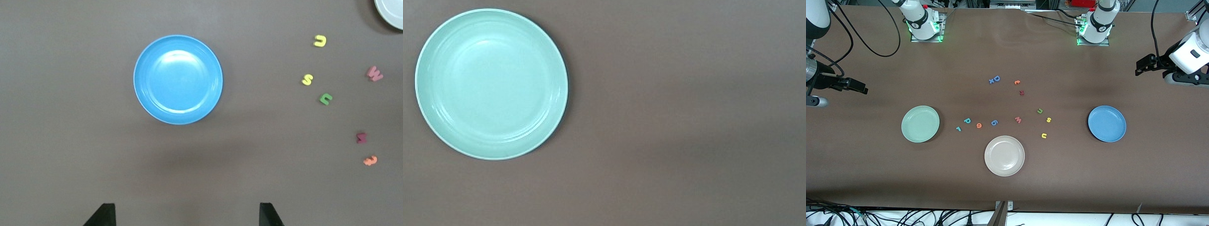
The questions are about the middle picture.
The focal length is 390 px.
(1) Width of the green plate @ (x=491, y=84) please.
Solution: approx. 7.8 inches
